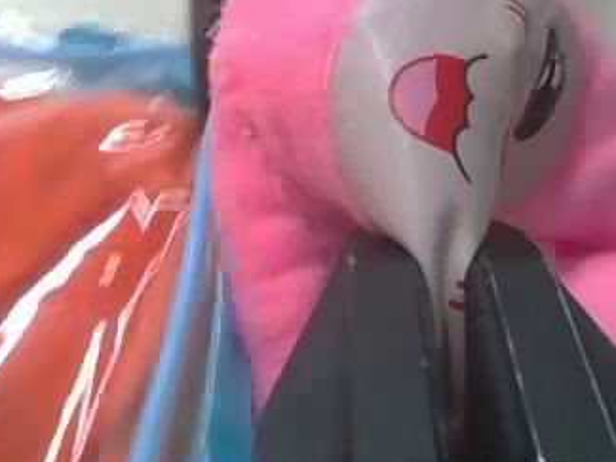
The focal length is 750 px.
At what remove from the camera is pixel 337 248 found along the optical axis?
9.1 centimetres

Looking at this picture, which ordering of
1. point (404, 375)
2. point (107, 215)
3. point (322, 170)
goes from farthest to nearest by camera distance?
point (107, 215), point (322, 170), point (404, 375)

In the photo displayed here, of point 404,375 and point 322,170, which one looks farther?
point 322,170

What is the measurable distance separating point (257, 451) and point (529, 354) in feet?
0.08

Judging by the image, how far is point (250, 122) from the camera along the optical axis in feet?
0.31

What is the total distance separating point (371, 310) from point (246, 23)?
0.154 feet

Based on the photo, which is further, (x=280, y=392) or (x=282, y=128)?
(x=282, y=128)

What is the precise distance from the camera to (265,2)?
0.10 meters

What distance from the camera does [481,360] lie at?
69 mm

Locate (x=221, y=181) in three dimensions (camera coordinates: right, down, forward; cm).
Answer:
(-1.1, -0.7, 9.9)

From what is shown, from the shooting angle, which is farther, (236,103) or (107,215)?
(107,215)

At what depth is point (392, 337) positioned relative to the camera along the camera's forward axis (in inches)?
2.63

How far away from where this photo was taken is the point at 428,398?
62mm

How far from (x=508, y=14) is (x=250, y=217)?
0.133 ft

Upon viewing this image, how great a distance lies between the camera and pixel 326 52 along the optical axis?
8.6 centimetres

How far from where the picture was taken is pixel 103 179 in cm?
15.7

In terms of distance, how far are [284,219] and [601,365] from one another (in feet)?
0.14

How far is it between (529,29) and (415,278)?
0.126ft

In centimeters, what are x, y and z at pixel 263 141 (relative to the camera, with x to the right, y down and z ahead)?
(-0.6, -1.1, 9.4)

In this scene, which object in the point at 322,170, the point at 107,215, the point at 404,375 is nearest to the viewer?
the point at 404,375

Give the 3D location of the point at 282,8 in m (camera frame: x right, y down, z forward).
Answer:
(-0.003, -0.028, 0.094)

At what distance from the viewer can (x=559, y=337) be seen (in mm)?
67
